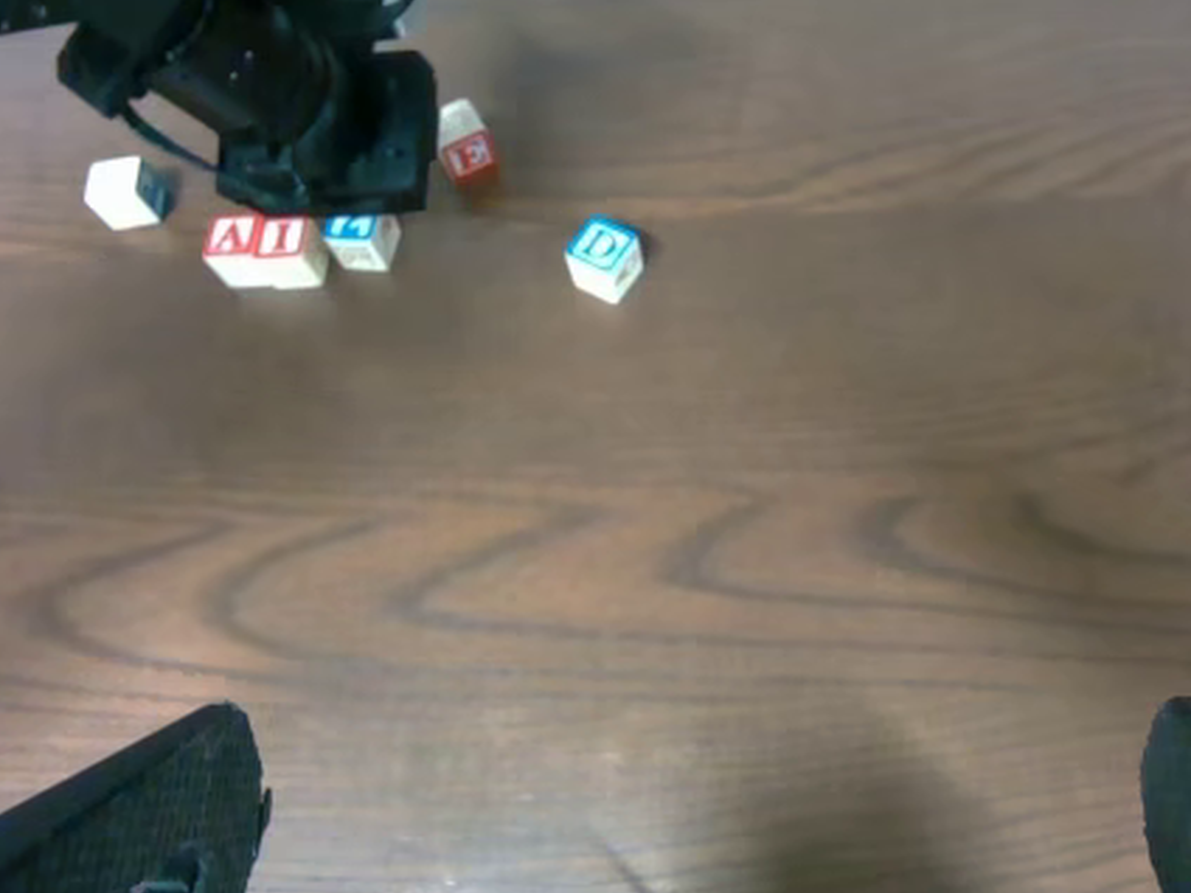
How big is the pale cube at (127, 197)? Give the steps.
True size ≈ 4.2 cm
Edge pixels: (127, 158), (127, 228)
Size in the image = 228 − 158 = 70 px
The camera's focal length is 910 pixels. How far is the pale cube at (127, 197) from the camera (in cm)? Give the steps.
Depth = focal length × true size ÷ size in the image = 910 × 4.2 ÷ 70 = 54.6 cm
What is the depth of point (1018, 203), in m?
0.520
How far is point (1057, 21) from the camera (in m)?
0.578
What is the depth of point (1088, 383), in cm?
46.9
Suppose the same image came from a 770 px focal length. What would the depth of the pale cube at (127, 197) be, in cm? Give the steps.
Depth = focal length × true size ÷ size in the image = 770 × 4.2 ÷ 70 = 46.2 cm
